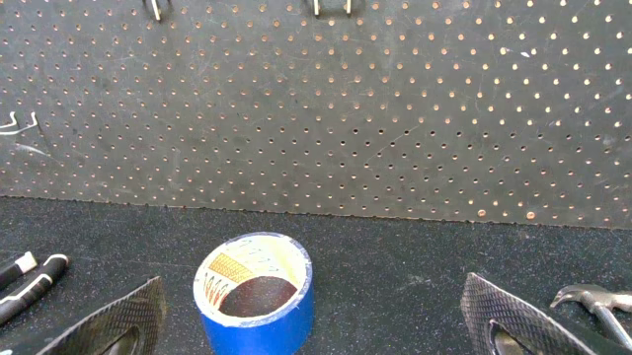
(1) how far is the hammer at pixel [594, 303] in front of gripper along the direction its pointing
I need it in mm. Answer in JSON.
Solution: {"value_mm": 109}
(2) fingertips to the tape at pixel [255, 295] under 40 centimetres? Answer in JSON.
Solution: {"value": true}
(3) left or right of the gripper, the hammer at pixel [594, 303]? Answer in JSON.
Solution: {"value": "right"}
